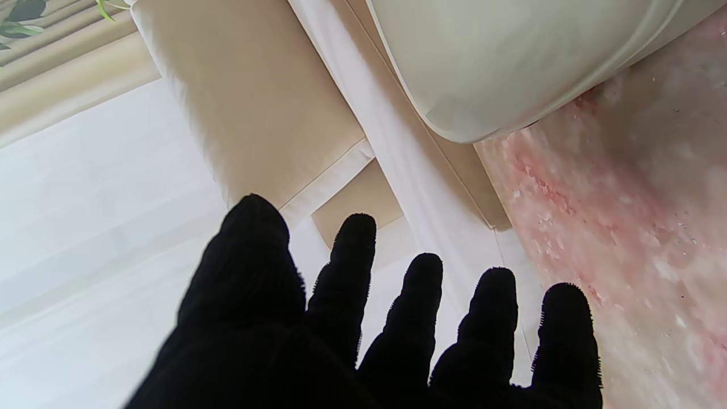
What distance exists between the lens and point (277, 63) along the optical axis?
46.9 cm

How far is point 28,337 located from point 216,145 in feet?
1.45

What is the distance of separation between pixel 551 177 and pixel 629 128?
0.11 metres

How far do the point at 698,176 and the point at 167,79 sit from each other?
583 mm

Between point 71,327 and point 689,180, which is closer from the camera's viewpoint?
point 689,180

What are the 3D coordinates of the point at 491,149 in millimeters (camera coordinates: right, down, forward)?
(160, -78, 401)

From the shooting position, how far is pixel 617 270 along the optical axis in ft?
0.85

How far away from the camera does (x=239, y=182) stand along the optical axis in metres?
0.46

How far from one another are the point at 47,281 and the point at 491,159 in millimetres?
707

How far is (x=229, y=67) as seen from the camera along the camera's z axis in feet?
1.52

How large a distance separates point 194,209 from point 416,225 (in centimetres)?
35.6

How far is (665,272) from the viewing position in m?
0.21

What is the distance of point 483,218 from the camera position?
461 mm

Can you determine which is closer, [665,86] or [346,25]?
[665,86]

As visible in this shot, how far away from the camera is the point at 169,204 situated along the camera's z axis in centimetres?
49.7

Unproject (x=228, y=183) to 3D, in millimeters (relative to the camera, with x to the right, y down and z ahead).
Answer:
(-206, -40, 459)

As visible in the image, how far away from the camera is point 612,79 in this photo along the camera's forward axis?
0.634 feet

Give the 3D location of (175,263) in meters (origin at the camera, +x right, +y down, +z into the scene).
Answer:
(-0.308, 0.085, 0.493)

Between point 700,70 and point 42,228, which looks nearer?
point 700,70

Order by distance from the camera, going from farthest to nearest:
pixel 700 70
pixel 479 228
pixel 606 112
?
pixel 479 228 → pixel 606 112 → pixel 700 70

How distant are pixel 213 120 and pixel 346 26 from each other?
0.24m

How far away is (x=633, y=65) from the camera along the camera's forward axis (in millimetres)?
176

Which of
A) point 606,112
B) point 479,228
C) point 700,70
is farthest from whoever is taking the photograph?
point 479,228
